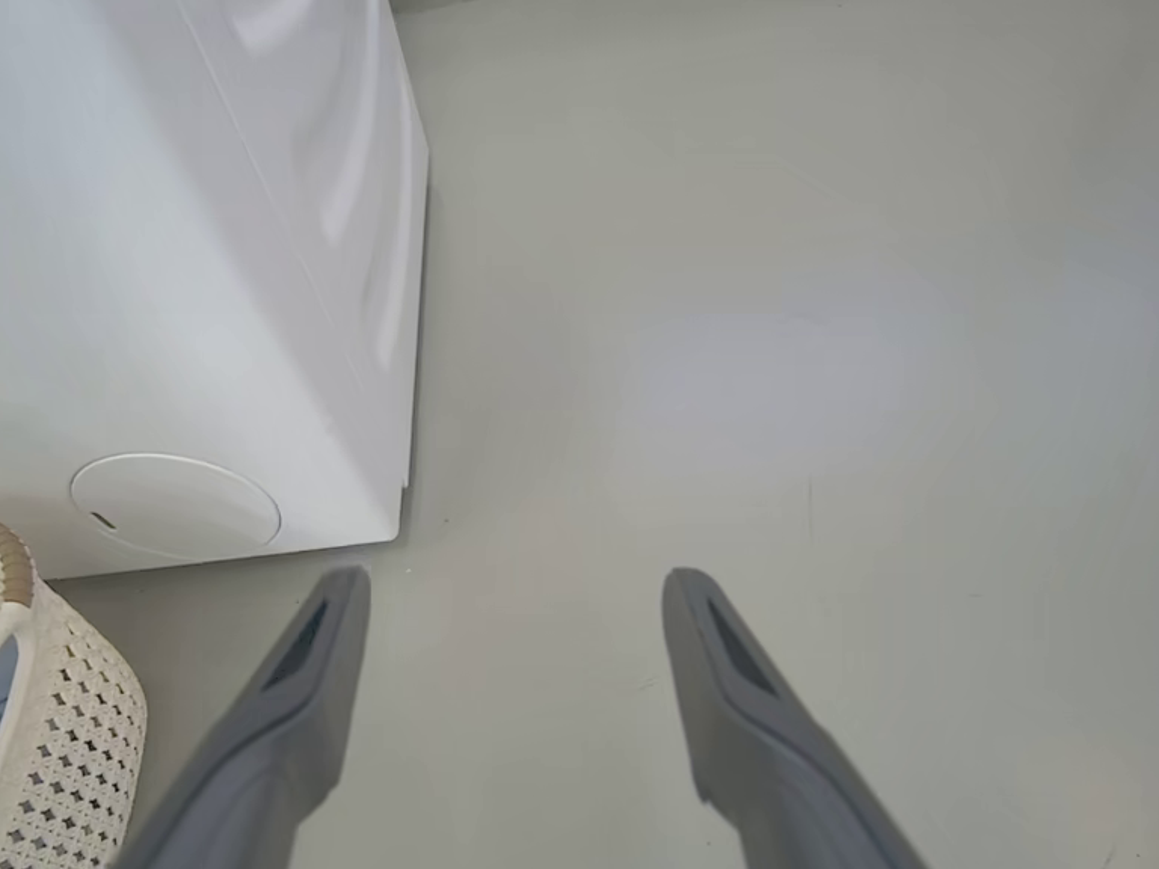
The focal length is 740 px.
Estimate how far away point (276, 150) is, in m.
0.296
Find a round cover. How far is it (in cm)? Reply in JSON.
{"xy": [174, 506], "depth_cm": 37.2}
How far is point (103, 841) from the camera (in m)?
0.344
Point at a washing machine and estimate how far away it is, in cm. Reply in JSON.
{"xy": [56, 228], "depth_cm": 23.8}
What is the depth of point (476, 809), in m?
0.338
